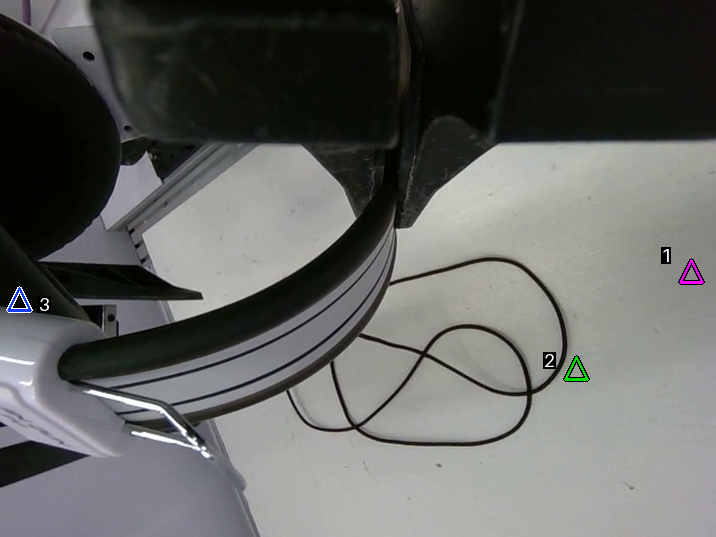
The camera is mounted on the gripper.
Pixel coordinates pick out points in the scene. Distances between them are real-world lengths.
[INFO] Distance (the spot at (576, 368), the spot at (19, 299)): 47 cm.
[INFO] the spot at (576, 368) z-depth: 45 cm.
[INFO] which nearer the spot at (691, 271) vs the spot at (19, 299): The spot at (19, 299).
